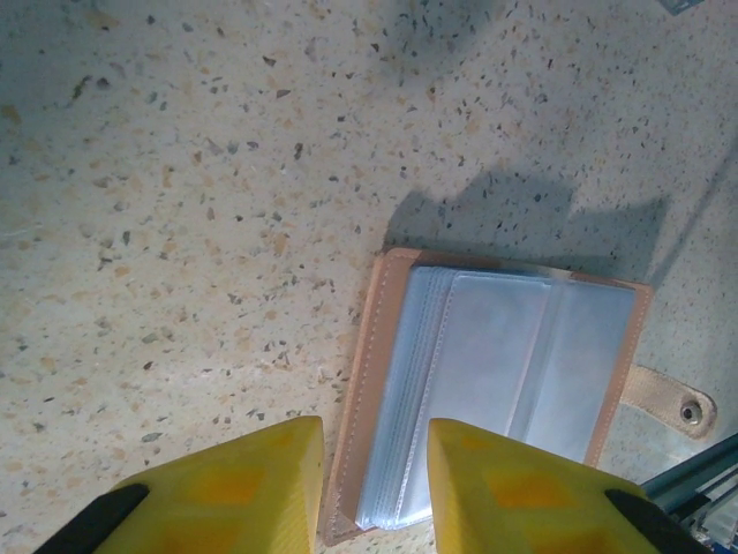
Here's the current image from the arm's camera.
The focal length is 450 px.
Along the viewing direction, how far away is the spot at x=375, y=438?
14.7 centimeters
distance from camera to the spot at x=733, y=240?
31.3 centimeters
I want to know how far the spot at x=40, y=156 is from the camera.
8.7 centimeters
If you stretched a string from the spot at x=486, y=216 straight to the spot at x=733, y=240, how long would it be?
26.3 centimeters
How far from the spot at x=40, y=156 is the spot at x=151, y=246?
2.7 centimeters
